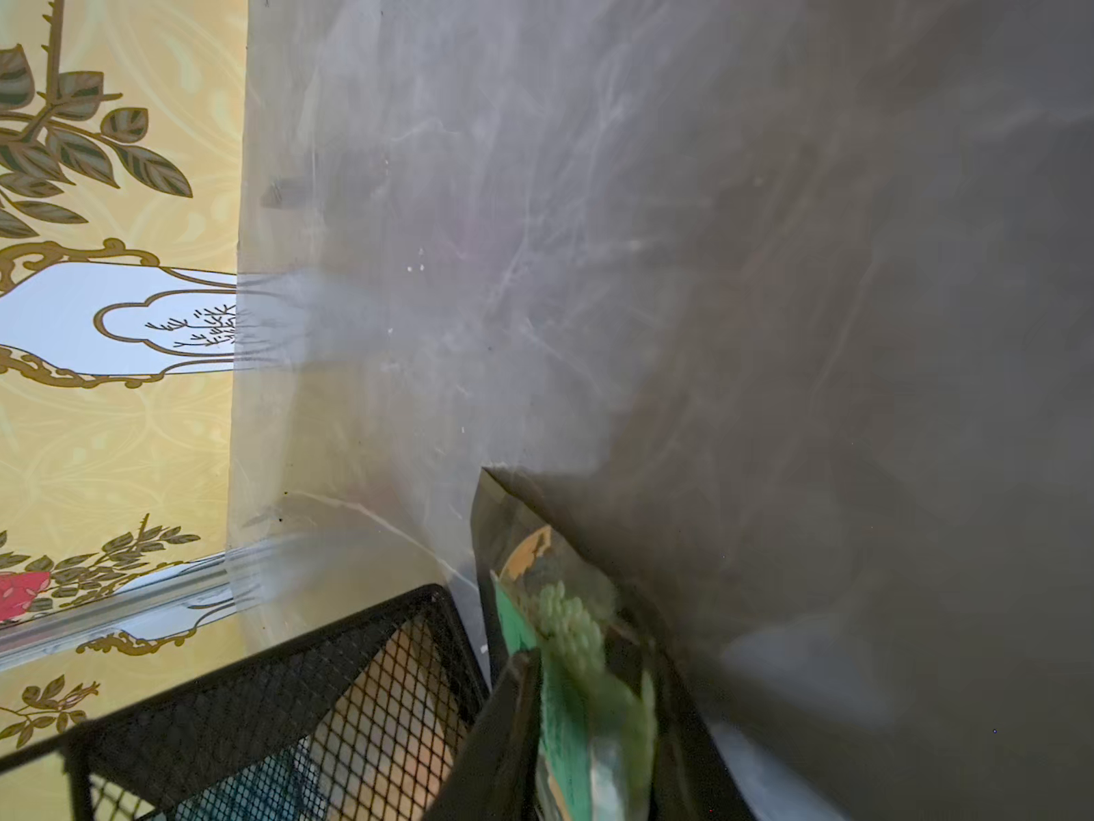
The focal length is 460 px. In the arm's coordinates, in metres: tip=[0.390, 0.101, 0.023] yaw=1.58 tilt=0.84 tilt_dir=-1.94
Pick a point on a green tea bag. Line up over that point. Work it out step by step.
Green tea bag: at (571, 626)
Going straight down, the gripper lands at: (583, 677)
Offset right in the picture ≈ 0.000 m
Offset up in the picture ≈ 0.012 m
Picture right, in the arm's axes = (cos(yaw), sin(yaw)) = (cos(1.58), sin(1.58)) = (-0.009, 1.000)
Picture up, in the arm's axes = (-sin(yaw), cos(yaw)) = (-1.000, -0.009)
Move = offset right × picture right + offset up × picture up = 0.000 × (-0.009, 1.000) + 0.012 × (-1.000, -0.009) = (-0.012, 0.000) m
Target = tip + move = (0.390, 0.101) + (-0.012, 0.000) = (0.378, 0.101) m
Length of the move = √((-0.012)² + 0.000²) = 0.012 m
Lined up to begin with (within 0.02 m)? 0.012 < 0.02, so yes
